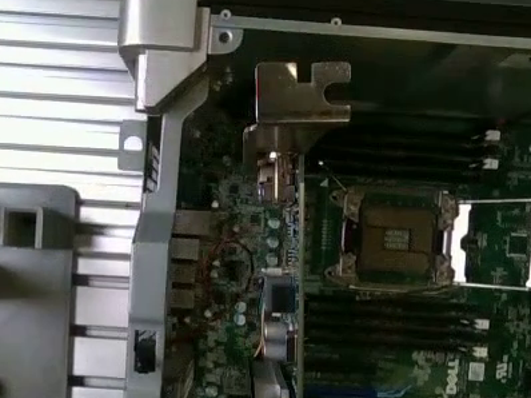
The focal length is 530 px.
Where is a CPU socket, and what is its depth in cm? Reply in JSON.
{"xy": [392, 241], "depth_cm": 38.4}
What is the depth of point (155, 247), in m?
0.237
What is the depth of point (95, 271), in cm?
40.9
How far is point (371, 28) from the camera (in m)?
0.237
